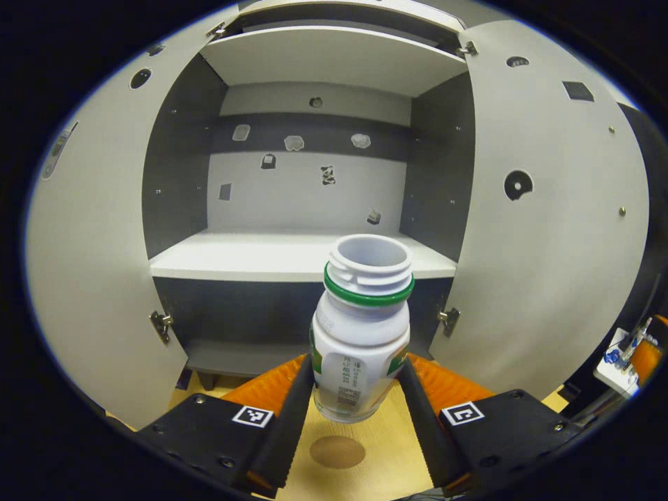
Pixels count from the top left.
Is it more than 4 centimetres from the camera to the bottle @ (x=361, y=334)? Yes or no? yes
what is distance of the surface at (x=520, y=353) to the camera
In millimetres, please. 166 millimetres
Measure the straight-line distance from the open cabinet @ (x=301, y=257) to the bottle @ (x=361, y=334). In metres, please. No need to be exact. 0.25 metres
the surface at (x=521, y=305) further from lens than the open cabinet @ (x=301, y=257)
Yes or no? no
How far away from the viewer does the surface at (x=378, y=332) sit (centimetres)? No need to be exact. 8 centimetres
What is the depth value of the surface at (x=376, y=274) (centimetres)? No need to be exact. 7 centimetres
